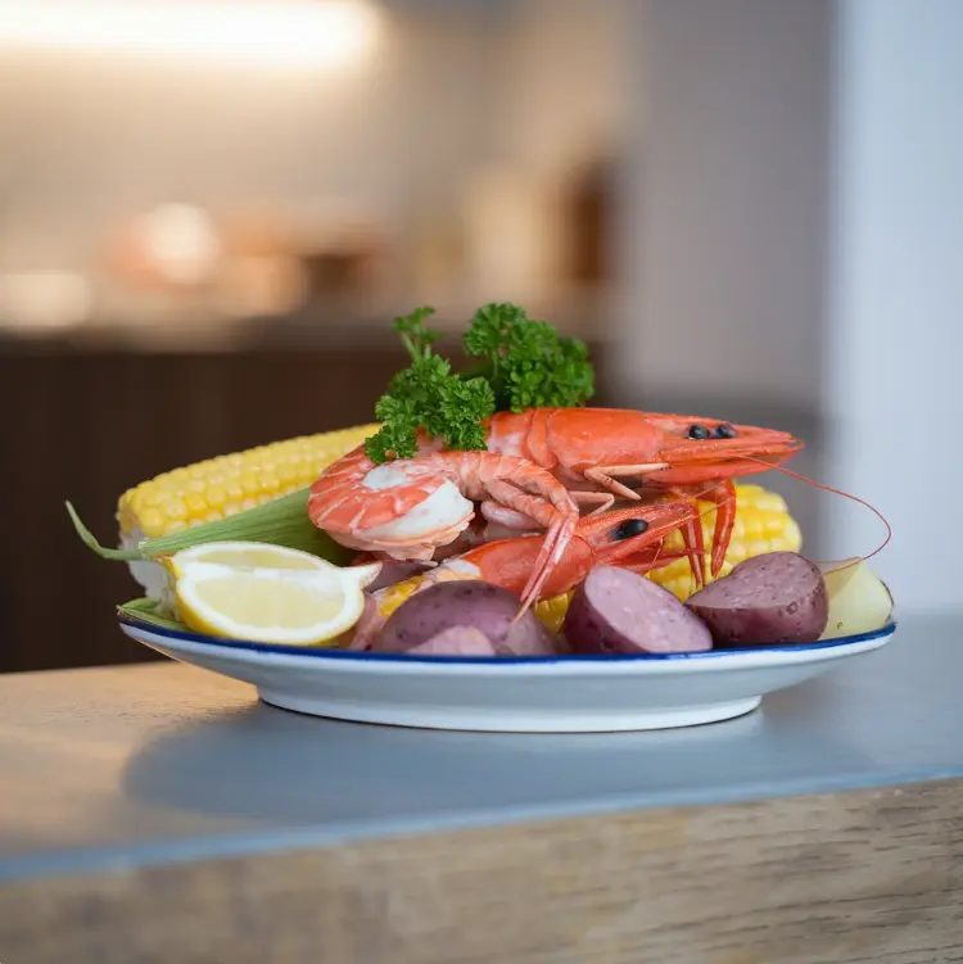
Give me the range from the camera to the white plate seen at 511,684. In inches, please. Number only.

23.4

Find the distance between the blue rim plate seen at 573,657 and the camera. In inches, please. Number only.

23.1

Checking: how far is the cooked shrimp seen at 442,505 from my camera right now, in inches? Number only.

26.8

